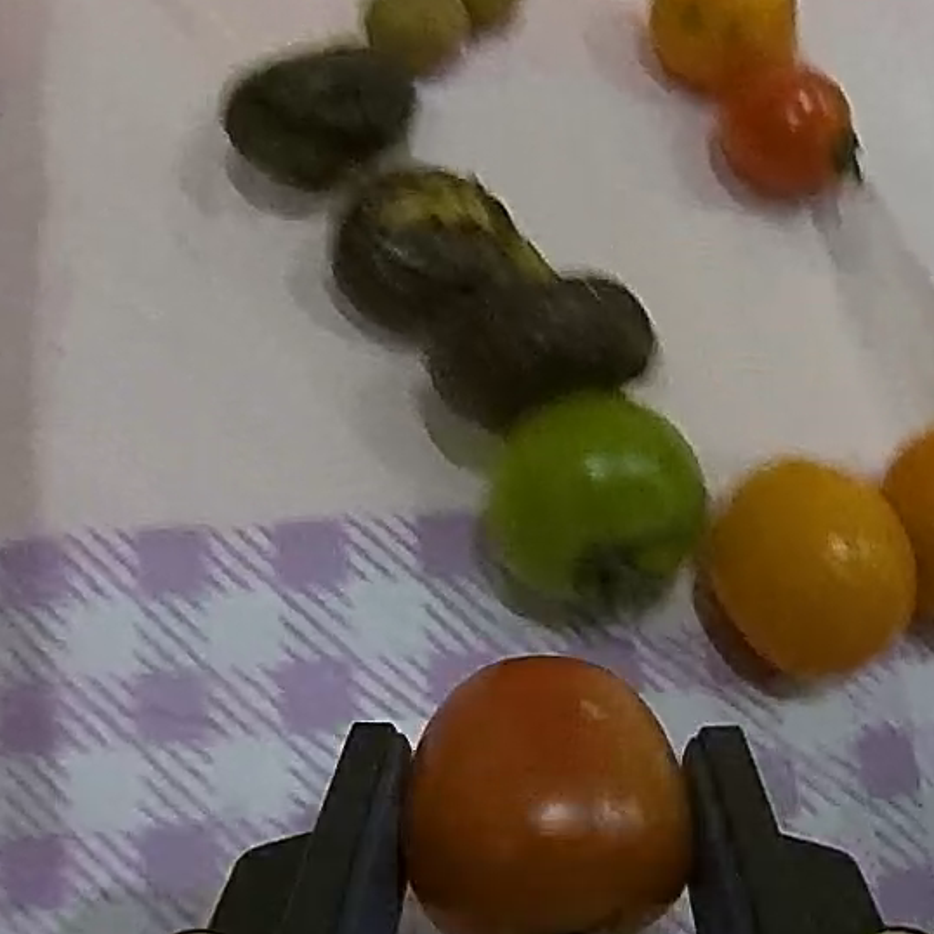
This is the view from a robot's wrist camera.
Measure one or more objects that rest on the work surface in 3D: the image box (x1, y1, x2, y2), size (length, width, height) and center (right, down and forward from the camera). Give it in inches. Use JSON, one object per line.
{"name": "green tomato", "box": [484, 392, 707, 620], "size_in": [1.3, 1.2, 1.2], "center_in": [0.8, 0.4, 7.1]}
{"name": "orange fruit", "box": [701, 458, 915, 679], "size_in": [1.4, 1.2, 1.1], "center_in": [2.2, 0.8, 7.2]}
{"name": "dark avocado", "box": [427, 274, 656, 431], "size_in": [1.4, 0.7, 1.3], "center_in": [0.5, -0.6, 7.5]}
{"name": "dark avocado", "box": [222, 47, 417, 191], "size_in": [1.5, 0.7, 1.2], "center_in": [-1.2, -2.7, 8.3]}

